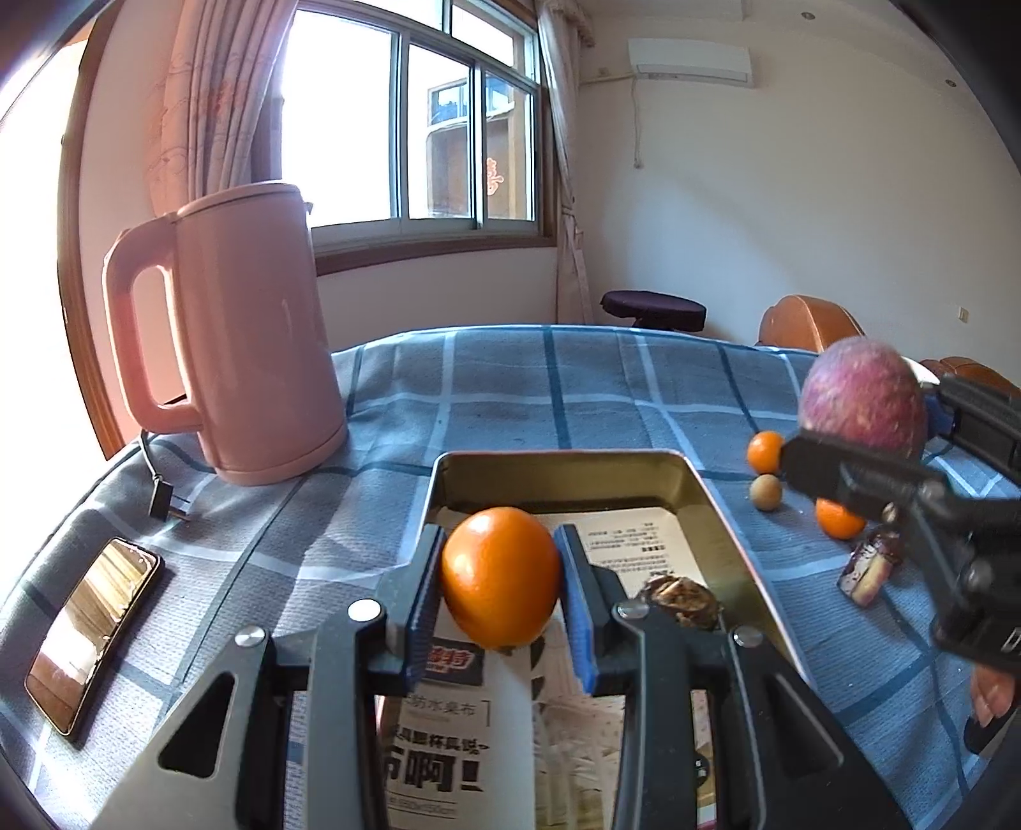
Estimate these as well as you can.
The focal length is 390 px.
### To place a cup beside the small orange located at (501, 575) on the side away from the pink electric kettle, should it go right or left of the small orange located at (501, 575) in the image?
Right.

### Suppose a robot labels objects in order along a horizontal pass, and the pale tan longan-like ball gets a later label than the small orange located at (501, 575). Did it start at the right or left?
Left.

### If a vertical line is drawn on the image halfway between the pale tan longan-like ball and the pink electric kettle, is the pale tan longan-like ball to its right or left?
Right.

